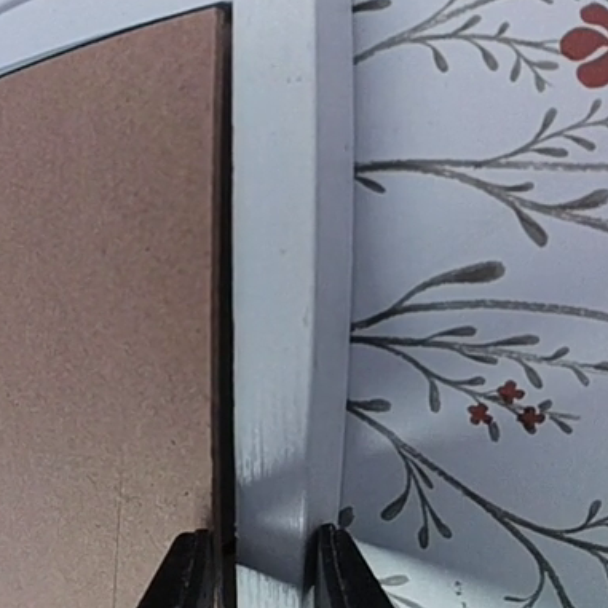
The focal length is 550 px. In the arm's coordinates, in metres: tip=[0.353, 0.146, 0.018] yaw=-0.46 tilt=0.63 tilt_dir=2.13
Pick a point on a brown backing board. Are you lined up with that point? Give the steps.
Brown backing board: pixel (10, 254)
Where the gripper would land if lowered vertically: (300, 519)
Error right in the picture ~ -0.078 m
Error up in the picture ~ 0.054 m
Picture right, in the arm's axes = (cos(yaw), sin(yaw)) = (cos(-0.46), sin(-0.46)) = (0.896, -0.444)
Picture up, in the arm's axes = (-sin(yaw), cos(yaw)) = (0.444, 0.896)
Move = error right * picture right + error up * picture up = -0.078 * (0.896, -0.444) + 0.054 * (0.444, 0.896) = (-0.046, 0.083) m
New position = tip + move = (0.353, 0.146) + (-0.046, 0.083) = (0.307, 0.229) m
Length of the move = sqrt((-0.046)**2 + 0.083**2) = 0.095 m
Lined up (within 0.02 m)? 0.095 >= 0.02, so no
